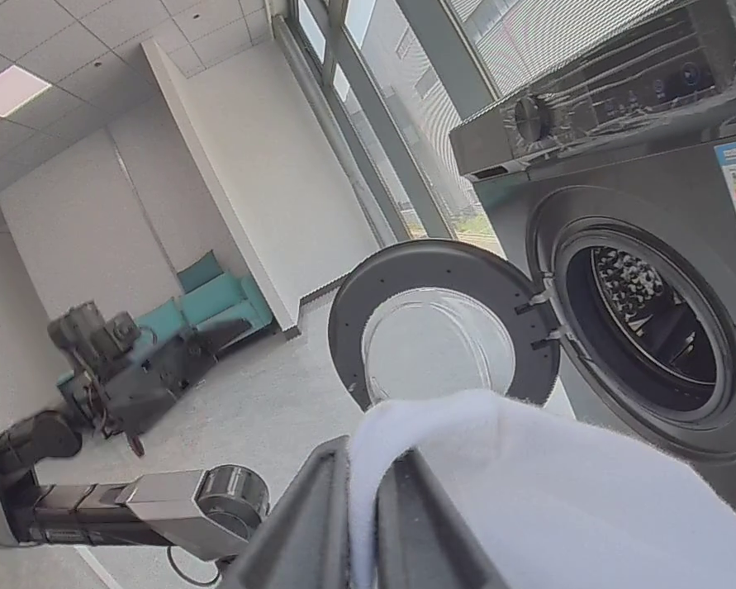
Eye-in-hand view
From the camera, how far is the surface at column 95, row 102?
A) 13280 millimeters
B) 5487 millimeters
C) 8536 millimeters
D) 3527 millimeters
D)
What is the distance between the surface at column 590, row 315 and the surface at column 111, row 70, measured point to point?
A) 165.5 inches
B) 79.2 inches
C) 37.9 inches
A)
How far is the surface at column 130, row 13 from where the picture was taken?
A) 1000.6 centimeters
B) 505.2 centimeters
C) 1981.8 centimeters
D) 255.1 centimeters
D)
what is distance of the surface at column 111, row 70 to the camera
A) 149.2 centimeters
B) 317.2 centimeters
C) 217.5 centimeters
B)
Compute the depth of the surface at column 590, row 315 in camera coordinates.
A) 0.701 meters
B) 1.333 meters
A)
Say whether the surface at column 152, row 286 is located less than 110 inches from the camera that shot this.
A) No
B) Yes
A)
